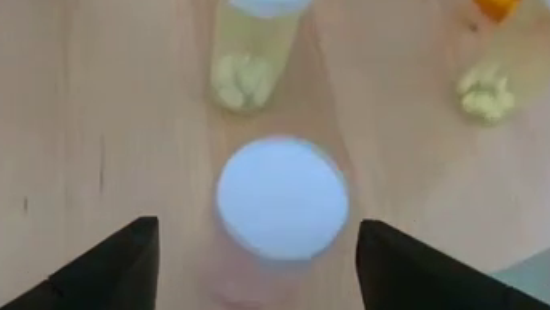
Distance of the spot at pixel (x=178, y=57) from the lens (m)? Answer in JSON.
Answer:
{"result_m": 0.186}
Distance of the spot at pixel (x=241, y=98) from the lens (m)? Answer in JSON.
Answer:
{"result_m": 0.176}
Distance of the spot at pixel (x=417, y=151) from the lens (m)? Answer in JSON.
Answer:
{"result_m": 0.188}
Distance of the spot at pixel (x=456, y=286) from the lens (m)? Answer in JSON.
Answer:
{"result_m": 0.077}
